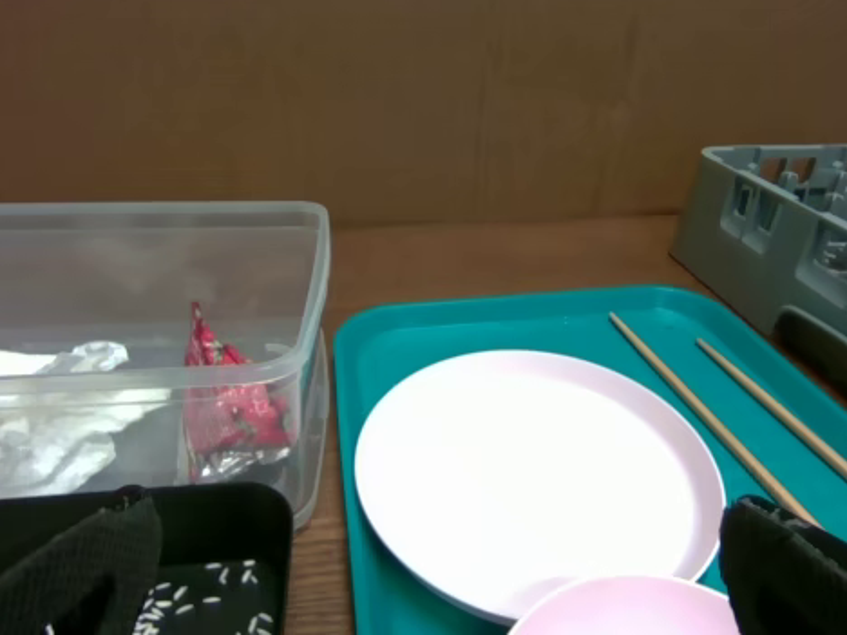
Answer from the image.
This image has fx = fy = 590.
Input: I need the approach-axis distance from the fingertips to the white plate near (540, 482). Roughly is fine.
Output: 0.17 m
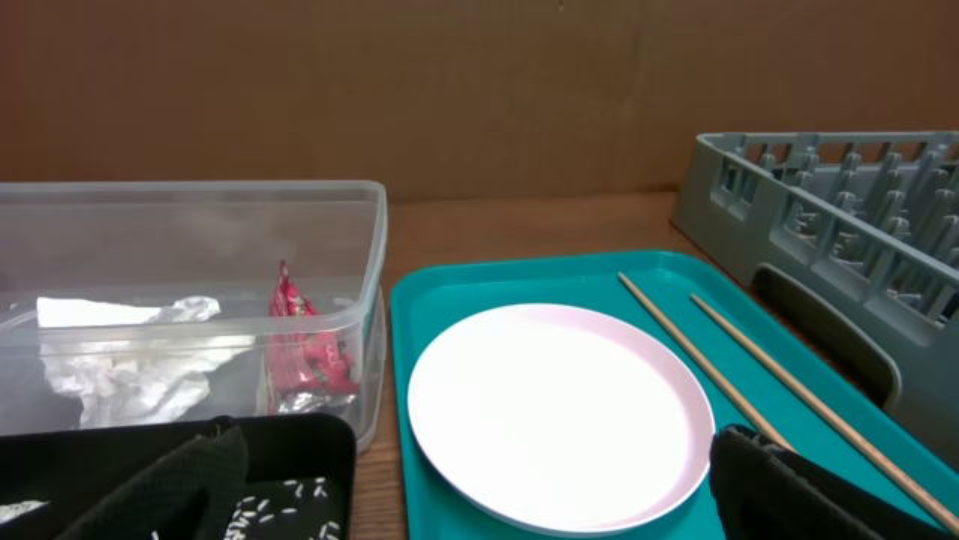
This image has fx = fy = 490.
Input: I need the approach-axis distance from the fingertips to the teal tray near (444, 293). Roughly is fine.
Output: 0.31 m
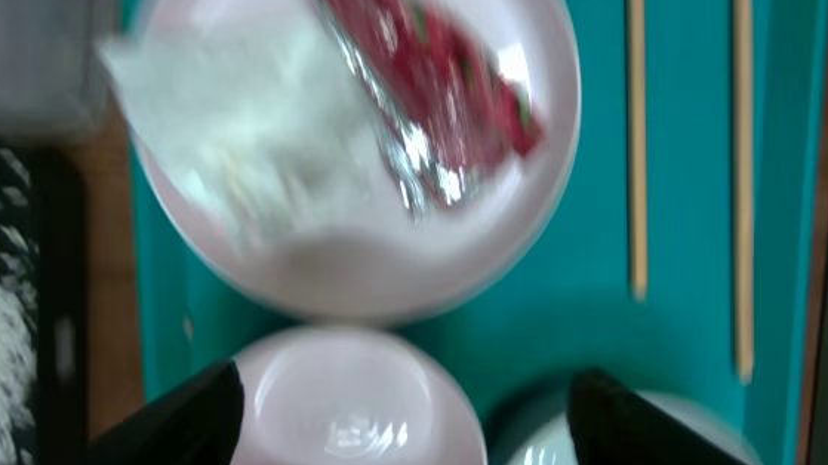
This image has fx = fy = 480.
Input: I need the approach-axis distance from the fingertips to the white napkin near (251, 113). Roughly is fine.
Output: 0.13 m
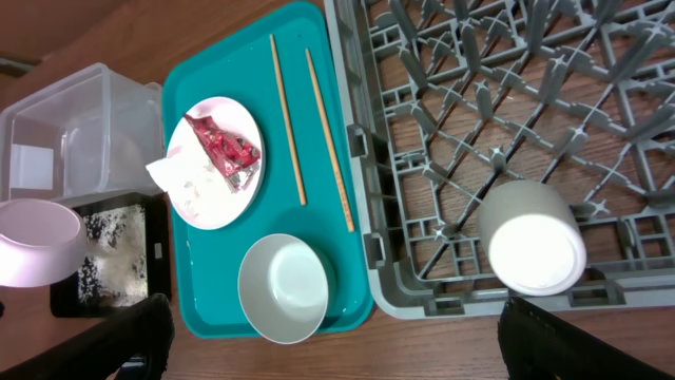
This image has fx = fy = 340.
Input: I need the approach-axis distance from the fingertips to the white bowl near (285, 285). Roughly is fine.
Output: 0.27 m
